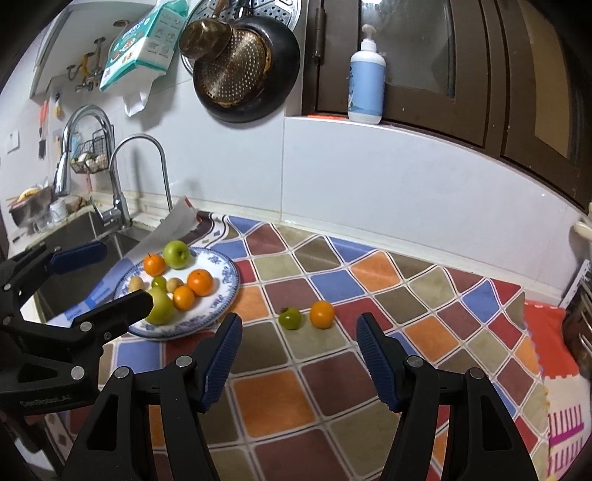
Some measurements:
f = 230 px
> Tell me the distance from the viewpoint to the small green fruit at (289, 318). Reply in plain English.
0.272 m from the camera.
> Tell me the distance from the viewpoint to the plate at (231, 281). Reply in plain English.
0.336 m from the camera.
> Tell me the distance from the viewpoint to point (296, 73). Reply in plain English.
0.289 m from the camera.
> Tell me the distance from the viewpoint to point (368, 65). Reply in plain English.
0.254 m from the camera.
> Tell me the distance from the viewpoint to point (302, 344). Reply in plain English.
0.262 m from the camera.
